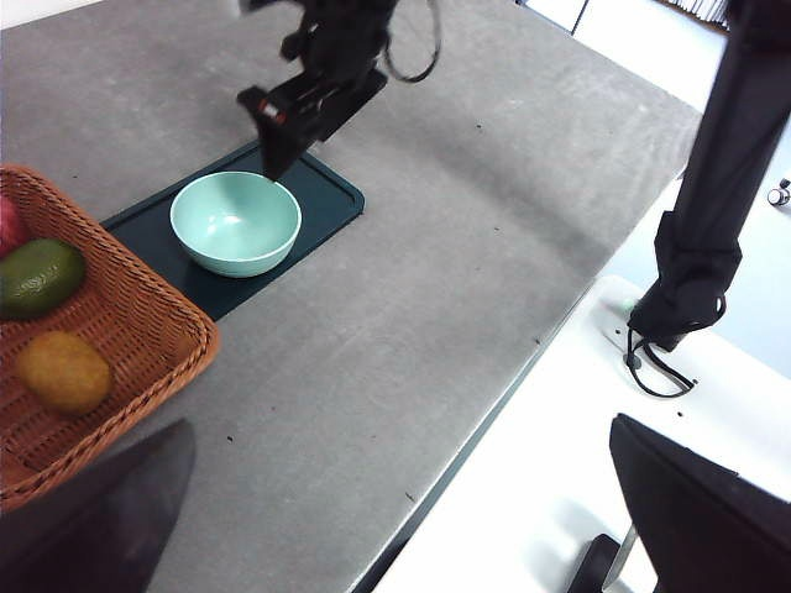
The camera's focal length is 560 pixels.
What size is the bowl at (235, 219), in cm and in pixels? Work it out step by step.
Real size ~ 11.9 cm
Opposite edges: (172, 224), (299, 224)
Size in the image = 299 - 172 = 127 px
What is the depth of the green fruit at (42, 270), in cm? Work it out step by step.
Real size ~ 6.4 cm
Opposite edges: (42, 239), (42, 314)
Size in the image = 314 - 239 = 75 px
Depth = focal length * real size / size in the image = 560 * 6.4 / 75 = 47.8 cm
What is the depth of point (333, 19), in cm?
44.2
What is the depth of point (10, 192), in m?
0.524
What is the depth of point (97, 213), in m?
0.588
